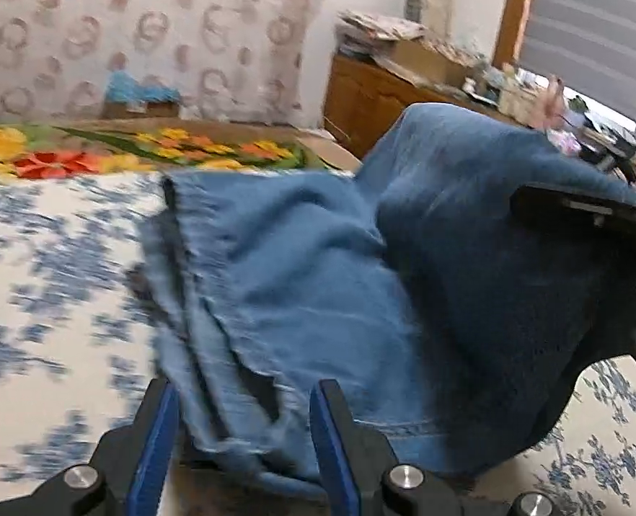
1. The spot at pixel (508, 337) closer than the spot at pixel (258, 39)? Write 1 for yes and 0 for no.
1
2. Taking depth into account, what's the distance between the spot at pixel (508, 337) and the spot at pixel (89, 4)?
It's about 2.02 meters.
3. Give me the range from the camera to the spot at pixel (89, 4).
Approximately 1.50 meters.
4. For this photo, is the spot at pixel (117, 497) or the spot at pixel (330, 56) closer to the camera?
Going with the spot at pixel (117, 497).
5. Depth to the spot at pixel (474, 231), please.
Its depth is about 0.22 meters.
